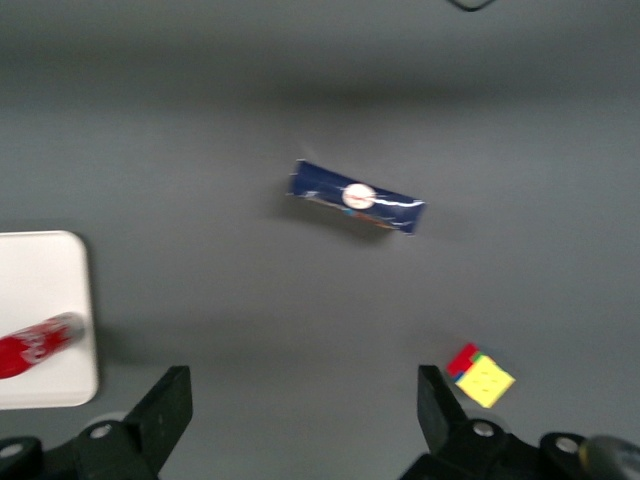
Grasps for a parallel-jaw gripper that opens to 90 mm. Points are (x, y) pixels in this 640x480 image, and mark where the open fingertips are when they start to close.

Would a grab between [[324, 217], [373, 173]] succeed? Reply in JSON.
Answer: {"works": true}

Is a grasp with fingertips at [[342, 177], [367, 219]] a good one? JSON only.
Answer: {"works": false, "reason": "too_narrow"}

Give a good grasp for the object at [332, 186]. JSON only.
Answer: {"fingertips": [[347, 221], [363, 175]]}

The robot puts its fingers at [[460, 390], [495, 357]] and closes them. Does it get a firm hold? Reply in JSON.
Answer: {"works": true}

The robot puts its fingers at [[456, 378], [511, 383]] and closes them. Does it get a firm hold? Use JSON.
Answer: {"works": false, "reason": "finger_hits_object"}

